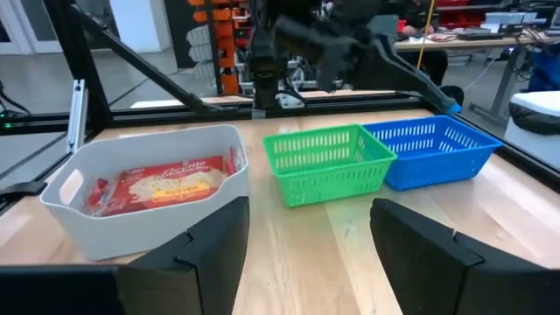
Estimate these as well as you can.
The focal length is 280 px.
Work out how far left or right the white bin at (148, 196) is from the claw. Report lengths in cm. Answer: Left by 15.7 cm
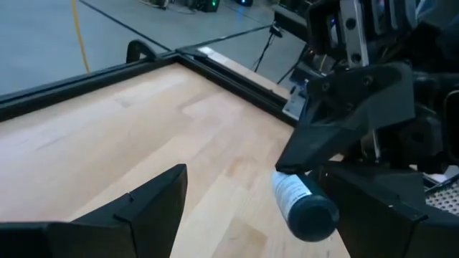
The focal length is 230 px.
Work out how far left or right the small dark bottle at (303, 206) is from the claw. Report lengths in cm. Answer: Right by 1.4 cm
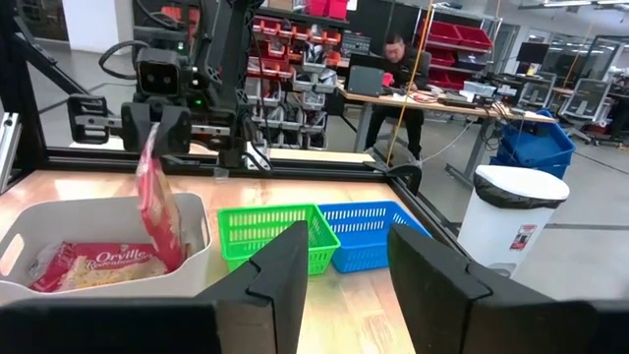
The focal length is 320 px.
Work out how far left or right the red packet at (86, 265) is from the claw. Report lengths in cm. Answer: Left by 26.1 cm
